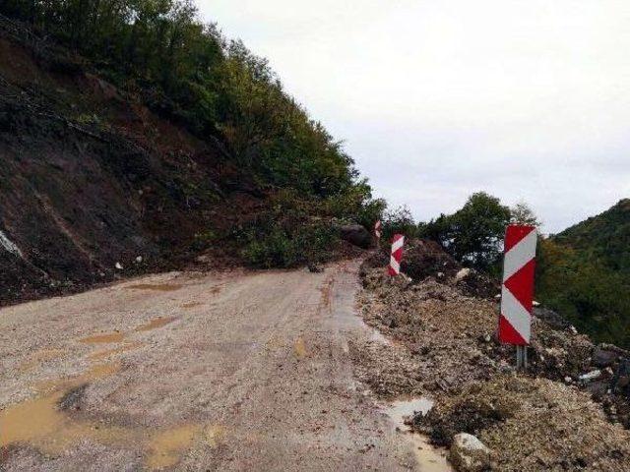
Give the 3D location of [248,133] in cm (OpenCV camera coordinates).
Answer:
(-313, -484, 2302)

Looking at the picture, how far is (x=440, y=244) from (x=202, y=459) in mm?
18100

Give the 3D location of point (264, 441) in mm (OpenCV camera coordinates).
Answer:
(-355, 1439, 3426)

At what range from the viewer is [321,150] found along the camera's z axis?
100ft

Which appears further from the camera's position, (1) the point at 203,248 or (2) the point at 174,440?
(1) the point at 203,248

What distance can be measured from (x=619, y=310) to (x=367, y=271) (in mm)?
28321

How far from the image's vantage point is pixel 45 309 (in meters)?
7.96

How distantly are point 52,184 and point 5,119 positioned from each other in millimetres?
1926

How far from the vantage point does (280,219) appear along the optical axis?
16.3m

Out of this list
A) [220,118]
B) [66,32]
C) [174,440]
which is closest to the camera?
[174,440]

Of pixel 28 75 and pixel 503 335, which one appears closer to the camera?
pixel 503 335

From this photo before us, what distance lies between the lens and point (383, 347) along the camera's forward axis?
18.9 feet

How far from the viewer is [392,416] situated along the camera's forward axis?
12.8 ft

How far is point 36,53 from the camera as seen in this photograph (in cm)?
1683

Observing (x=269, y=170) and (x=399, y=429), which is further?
(x=269, y=170)

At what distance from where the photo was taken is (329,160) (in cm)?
2677

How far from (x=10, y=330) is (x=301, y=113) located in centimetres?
2684

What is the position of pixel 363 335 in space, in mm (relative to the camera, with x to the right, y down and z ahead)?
(634, 1300, 6359)

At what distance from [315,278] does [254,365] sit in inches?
280

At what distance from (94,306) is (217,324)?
2.73 m

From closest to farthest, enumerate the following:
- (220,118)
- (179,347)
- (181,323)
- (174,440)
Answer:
(174,440), (179,347), (181,323), (220,118)

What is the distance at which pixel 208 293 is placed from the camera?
32.4 ft

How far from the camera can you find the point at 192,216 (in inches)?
640
